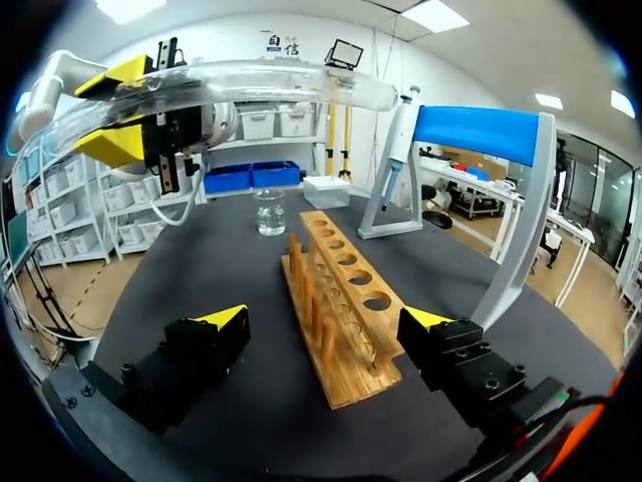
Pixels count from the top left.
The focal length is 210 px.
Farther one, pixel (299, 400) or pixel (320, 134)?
Pixel (320, 134).
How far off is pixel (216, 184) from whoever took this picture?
About 1.579 metres.
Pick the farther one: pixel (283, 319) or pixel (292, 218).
Pixel (292, 218).
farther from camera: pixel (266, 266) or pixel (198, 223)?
Pixel (198, 223).
